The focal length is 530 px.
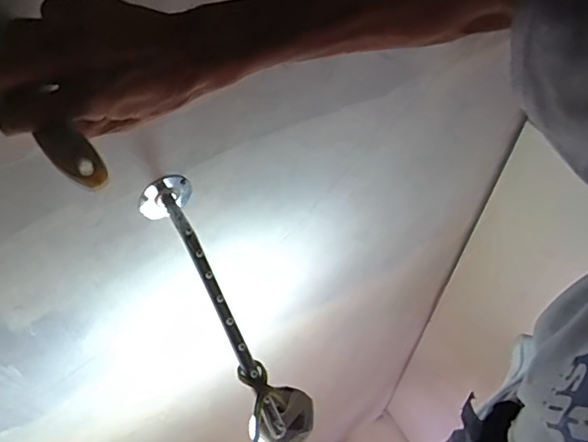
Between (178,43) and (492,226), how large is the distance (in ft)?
3.250

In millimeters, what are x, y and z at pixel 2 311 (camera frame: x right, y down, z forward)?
(-343, 107, 621)

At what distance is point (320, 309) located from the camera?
3.862 feet

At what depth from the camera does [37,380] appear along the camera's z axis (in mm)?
765

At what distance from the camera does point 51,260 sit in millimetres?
614

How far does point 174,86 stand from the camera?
13.51 inches

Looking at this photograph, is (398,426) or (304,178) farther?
(398,426)

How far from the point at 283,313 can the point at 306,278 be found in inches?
4.42

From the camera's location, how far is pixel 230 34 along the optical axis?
1.163 feet

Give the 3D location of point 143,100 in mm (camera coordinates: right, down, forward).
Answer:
(-95, -76, 334)

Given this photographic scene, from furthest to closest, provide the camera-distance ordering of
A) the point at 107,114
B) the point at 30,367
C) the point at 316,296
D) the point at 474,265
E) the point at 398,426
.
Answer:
the point at 398,426 → the point at 474,265 → the point at 316,296 → the point at 30,367 → the point at 107,114

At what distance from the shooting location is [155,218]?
0.659m

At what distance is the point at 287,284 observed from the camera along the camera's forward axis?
3.368 ft

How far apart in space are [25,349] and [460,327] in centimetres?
123.5

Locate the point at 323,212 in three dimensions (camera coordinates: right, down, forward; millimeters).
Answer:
(49, -14, 887)

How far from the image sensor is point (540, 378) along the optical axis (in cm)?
38.1

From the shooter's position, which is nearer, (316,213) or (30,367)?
(30,367)

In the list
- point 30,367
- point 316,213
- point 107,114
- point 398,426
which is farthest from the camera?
point 398,426

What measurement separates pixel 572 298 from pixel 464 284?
42.70 inches

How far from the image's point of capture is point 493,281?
1.331 m

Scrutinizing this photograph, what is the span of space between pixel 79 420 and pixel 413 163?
723mm

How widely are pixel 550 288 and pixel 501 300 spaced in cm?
16.8

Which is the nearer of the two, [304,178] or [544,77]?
[544,77]
